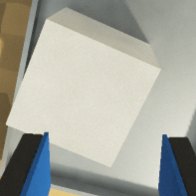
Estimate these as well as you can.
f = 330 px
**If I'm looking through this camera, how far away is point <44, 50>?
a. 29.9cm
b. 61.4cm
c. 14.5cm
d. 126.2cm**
c. 14.5cm

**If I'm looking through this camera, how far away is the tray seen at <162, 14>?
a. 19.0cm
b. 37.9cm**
a. 19.0cm

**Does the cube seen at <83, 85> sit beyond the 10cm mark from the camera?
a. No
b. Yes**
b. Yes

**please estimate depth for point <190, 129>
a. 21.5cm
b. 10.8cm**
a. 21.5cm

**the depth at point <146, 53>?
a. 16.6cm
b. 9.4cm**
a. 16.6cm

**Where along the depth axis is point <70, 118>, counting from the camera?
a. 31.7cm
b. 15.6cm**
b. 15.6cm

